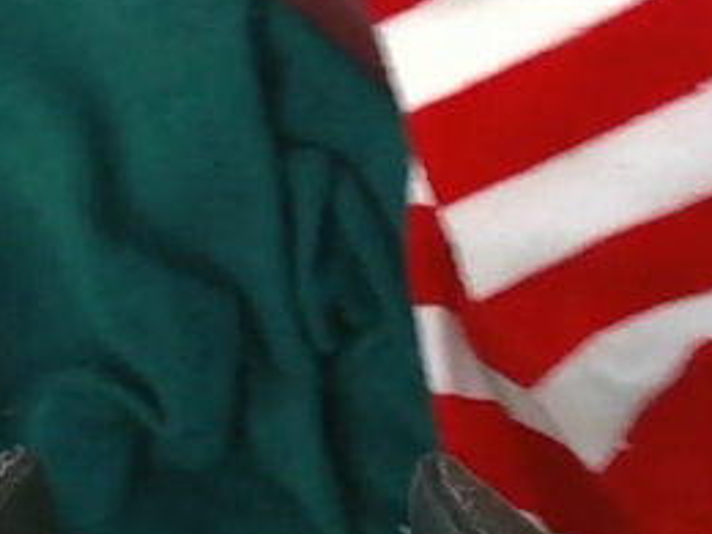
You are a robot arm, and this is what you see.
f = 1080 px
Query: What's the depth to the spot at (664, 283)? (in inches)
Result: About 5.9 in from the camera.
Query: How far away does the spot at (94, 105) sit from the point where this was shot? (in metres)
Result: It's 0.187 m away.
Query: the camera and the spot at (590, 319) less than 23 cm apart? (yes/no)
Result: yes
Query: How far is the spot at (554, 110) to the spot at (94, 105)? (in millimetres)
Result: My estimate is 81 mm.
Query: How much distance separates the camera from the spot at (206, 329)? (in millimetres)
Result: It's roughly 195 mm from the lens.
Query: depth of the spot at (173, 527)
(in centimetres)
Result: That's 20.2 cm.
